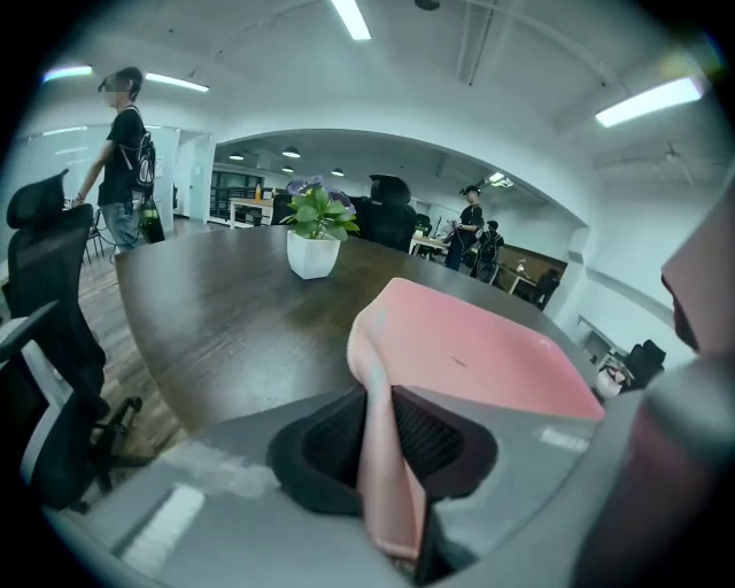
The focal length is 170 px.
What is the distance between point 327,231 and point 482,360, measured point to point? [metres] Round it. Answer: 0.24m
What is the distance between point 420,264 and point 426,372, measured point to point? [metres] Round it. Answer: 0.52m
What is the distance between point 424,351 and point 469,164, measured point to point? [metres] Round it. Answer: 5.76m
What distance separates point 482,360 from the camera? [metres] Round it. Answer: 0.15m
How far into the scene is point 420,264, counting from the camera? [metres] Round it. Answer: 0.60m
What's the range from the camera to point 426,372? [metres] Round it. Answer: 0.13m
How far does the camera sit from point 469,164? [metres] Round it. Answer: 3.70m
